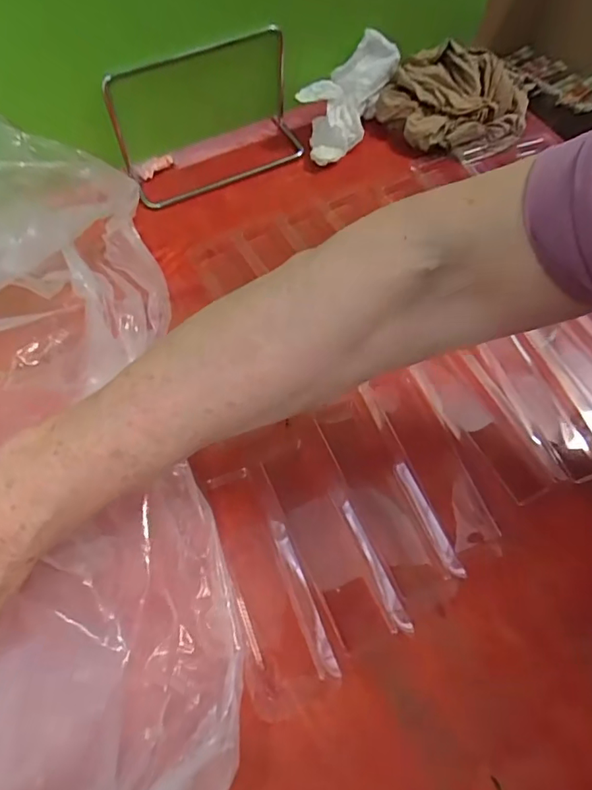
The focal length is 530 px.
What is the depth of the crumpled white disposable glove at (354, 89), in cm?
46.0
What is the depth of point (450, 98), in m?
0.45
